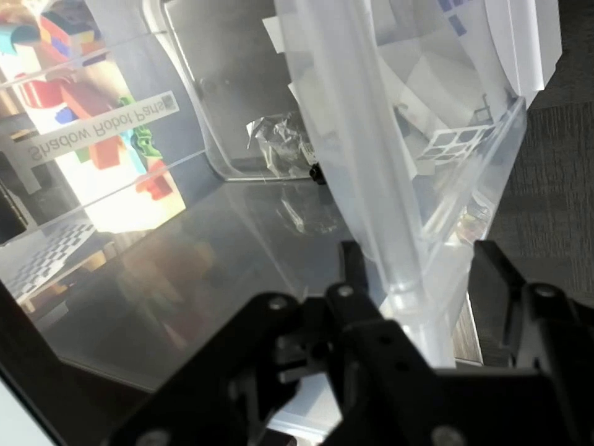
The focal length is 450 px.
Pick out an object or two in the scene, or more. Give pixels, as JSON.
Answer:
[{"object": "white label", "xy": [102, 127]}, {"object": "crumpled clear wrapper", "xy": [282, 145]}]

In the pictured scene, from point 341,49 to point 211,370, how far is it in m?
0.085

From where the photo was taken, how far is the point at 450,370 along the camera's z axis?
0.314ft

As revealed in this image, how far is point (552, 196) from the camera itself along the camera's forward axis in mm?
1304

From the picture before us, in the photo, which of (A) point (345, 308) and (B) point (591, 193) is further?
(B) point (591, 193)

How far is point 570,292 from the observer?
4.668 ft

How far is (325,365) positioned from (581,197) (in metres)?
1.406

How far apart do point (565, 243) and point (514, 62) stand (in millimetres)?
901

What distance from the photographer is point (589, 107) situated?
1134 millimetres

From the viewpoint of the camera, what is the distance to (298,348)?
0.116 meters

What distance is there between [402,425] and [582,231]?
1.495 m

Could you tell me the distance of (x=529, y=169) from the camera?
130.4 centimetres

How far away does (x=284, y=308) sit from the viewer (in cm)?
11.6

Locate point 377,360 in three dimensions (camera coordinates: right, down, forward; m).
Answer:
(0.016, 0.027, 0.089)

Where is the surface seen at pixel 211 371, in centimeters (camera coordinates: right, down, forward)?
(-1.7, 3.0, 9.4)

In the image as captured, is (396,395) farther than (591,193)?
No

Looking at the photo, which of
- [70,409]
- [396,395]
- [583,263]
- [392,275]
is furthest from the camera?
[583,263]

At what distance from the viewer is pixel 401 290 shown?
13.9cm
